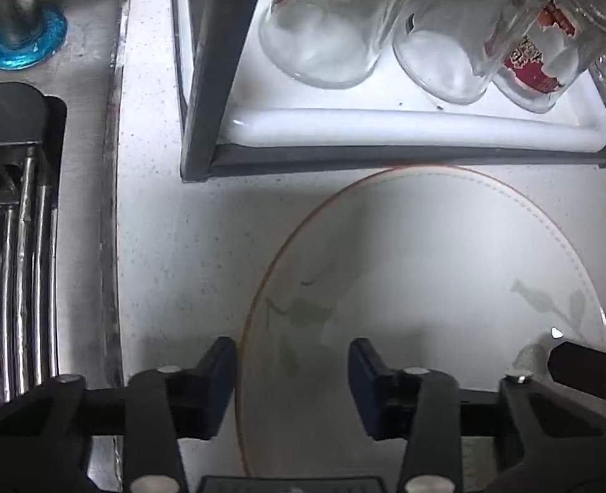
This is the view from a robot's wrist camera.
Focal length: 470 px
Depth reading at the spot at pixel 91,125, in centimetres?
18.4 centimetres
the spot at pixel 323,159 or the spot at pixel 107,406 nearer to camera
The spot at pixel 107,406
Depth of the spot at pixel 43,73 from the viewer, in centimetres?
18.4 centimetres
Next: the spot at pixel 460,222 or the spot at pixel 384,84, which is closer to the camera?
The spot at pixel 460,222
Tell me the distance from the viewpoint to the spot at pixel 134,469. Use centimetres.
6.4 centimetres
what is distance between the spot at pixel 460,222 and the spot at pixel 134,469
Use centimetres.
17.1 centimetres
